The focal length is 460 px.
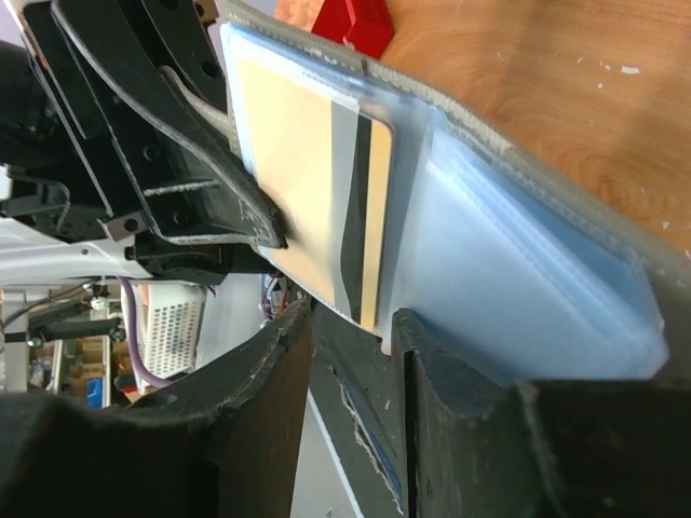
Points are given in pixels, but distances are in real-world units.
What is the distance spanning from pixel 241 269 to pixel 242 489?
0.415m

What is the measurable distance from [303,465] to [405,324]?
0.390m

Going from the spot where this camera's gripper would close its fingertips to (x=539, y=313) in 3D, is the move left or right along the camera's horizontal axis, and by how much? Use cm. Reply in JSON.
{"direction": "right", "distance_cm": 3.9}

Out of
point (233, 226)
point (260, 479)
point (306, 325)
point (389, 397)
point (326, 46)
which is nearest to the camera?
point (260, 479)

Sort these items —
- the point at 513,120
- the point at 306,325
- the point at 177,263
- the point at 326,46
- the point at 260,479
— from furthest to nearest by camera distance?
the point at 177,263, the point at 513,120, the point at 306,325, the point at 326,46, the point at 260,479

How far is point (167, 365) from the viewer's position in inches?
38.00

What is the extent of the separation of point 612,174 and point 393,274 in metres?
0.117

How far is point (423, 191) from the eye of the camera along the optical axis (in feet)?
0.365

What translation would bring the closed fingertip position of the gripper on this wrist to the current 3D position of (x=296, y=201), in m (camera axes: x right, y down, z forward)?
(-0.017, -0.036, 0.001)

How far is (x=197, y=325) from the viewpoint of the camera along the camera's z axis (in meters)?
0.954

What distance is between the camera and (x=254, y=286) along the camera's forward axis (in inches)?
24.80

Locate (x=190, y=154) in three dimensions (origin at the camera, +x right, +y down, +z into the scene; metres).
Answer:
(-0.062, -0.042, 0.188)

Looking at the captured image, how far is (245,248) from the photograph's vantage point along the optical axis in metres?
0.468

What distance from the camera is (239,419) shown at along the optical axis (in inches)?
2.84

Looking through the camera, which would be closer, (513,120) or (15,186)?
(513,120)

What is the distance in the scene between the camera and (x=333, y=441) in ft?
1.320

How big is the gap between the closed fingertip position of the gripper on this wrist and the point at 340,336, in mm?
256

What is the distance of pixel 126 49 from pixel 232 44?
0.077 metres

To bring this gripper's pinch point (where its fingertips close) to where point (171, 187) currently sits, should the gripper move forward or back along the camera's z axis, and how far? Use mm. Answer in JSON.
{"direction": "forward", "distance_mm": 47}

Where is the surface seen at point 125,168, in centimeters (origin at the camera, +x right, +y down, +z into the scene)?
(-9.6, -4.0, 20.8)

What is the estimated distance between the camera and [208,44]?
19.4 centimetres

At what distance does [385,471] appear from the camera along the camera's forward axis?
1.074ft

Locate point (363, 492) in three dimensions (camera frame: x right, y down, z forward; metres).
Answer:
(0.014, 0.180, 0.356)

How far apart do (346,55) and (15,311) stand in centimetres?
83.7

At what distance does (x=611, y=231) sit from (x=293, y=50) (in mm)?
85

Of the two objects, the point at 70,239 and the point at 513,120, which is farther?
the point at 70,239

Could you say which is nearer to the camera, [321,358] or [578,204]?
[578,204]
